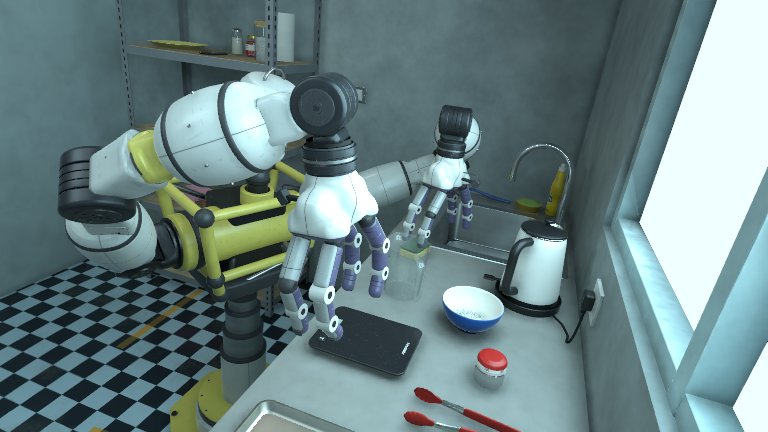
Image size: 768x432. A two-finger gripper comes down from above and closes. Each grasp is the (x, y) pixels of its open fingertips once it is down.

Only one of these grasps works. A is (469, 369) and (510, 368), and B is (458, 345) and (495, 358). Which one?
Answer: A

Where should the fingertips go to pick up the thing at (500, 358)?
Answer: [[470, 362], [510, 375]]

